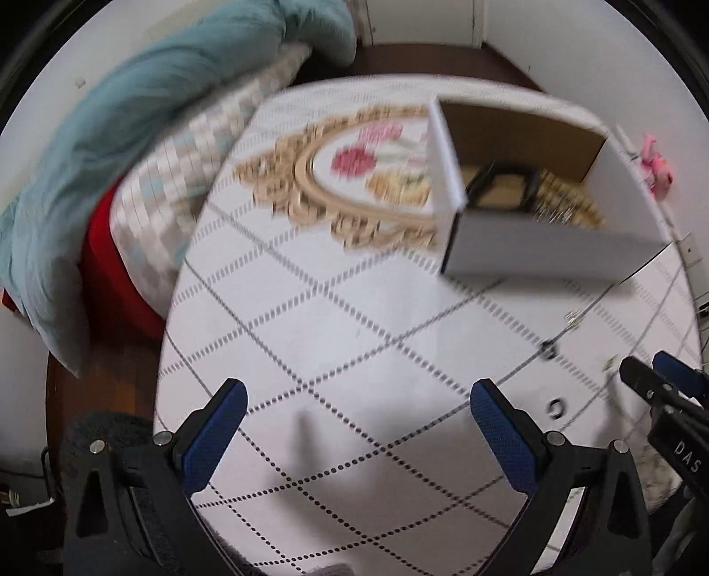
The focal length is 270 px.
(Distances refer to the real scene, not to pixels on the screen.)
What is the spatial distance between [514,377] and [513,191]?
157mm

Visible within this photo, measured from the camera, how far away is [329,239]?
8.06 inches

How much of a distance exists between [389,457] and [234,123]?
0.446 metres

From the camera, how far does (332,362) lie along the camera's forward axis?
171mm

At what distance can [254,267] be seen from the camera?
8.09 inches

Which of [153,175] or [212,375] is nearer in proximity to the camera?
[212,375]

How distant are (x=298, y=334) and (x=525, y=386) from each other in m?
0.156

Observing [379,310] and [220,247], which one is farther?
[220,247]

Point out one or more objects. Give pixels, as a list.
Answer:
- soft teal quilted duvet (111,132)

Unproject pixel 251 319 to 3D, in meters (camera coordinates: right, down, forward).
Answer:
(-0.078, 0.013, 0.190)

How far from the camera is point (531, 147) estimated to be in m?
0.176

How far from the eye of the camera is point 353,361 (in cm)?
16.9

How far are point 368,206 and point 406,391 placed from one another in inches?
5.66

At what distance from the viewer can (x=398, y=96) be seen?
27.5 cm

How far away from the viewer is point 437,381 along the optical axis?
15.7cm

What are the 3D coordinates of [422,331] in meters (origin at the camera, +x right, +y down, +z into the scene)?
(0.041, 0.019, 0.170)

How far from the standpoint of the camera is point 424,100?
0.869 ft

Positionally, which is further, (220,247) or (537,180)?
(220,247)
